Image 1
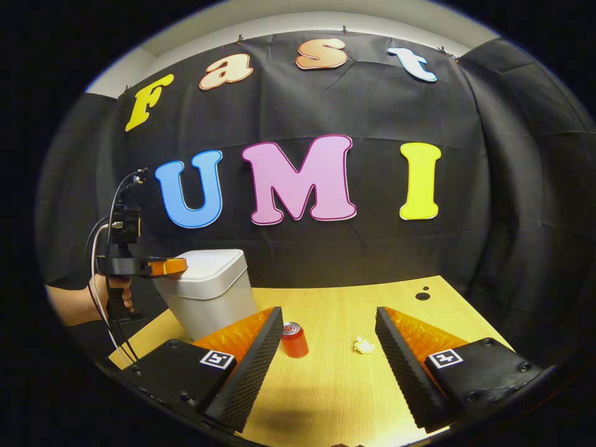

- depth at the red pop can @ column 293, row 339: 32.7 cm
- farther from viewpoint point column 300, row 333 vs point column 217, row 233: point column 217, row 233
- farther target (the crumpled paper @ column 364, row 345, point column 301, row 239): point column 301, row 239
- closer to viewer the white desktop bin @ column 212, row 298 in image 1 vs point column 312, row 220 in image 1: the white desktop bin @ column 212, row 298 in image 1
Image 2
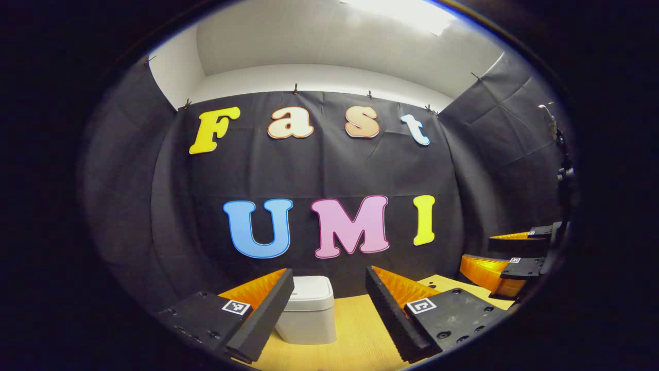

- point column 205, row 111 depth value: 69.8 cm
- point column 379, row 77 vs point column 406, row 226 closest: point column 406, row 226
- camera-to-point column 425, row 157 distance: 77.1 cm
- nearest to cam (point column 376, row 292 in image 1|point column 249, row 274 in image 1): point column 376, row 292 in image 1
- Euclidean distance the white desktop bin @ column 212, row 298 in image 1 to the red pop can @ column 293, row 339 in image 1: 18.3 cm
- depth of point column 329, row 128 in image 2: 77.6 cm
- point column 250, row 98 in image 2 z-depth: 76.2 cm
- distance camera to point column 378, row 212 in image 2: 70.6 cm
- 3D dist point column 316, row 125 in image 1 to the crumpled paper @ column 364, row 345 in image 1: 65.6 cm
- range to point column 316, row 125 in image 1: 49.3 cm
